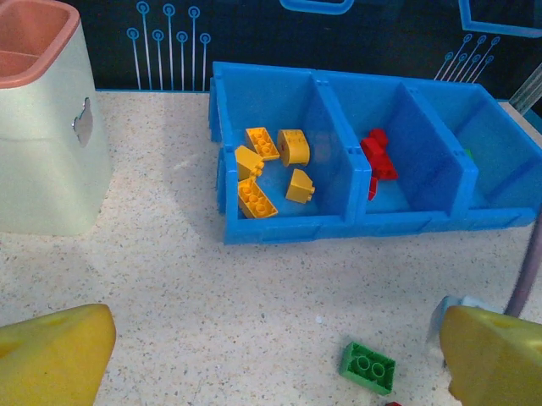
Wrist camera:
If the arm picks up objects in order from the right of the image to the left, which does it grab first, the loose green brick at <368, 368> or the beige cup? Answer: the loose green brick
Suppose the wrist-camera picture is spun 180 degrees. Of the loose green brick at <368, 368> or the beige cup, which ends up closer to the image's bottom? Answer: the beige cup
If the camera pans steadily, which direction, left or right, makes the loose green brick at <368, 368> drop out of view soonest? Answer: left
